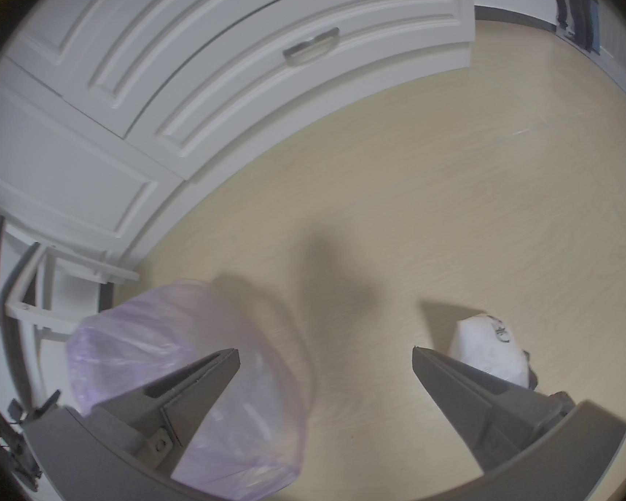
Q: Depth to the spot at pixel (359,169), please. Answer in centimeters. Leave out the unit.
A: 30.5
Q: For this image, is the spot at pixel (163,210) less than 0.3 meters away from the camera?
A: no
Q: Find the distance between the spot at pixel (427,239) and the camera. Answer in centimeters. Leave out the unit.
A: 22.7
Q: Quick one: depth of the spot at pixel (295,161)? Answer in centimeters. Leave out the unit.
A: 37.6
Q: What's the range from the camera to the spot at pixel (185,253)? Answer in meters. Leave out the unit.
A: 0.460
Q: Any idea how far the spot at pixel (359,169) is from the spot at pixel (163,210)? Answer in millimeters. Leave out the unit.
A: 544
